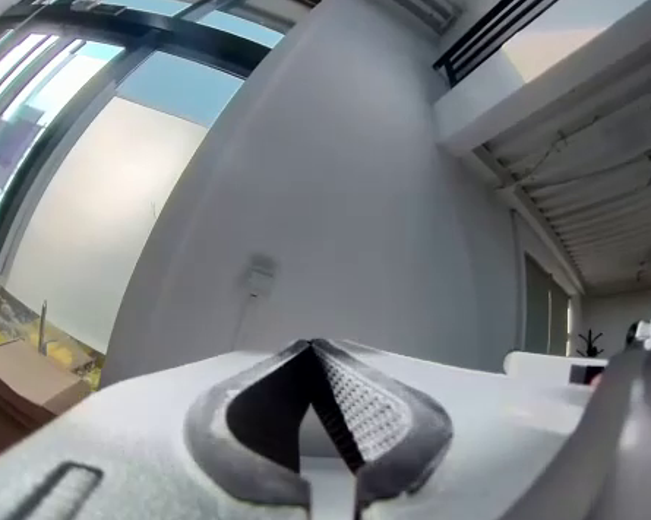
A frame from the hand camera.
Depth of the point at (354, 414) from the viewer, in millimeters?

Roughly 81 millimeters from the viewpoint.

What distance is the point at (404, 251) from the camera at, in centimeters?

I'd say 95.8 centimeters.

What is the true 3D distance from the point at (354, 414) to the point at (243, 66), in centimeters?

Close to 166.4 centimeters.

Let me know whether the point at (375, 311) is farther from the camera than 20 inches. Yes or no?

Yes

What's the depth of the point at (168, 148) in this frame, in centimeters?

84.3 centimeters or so.

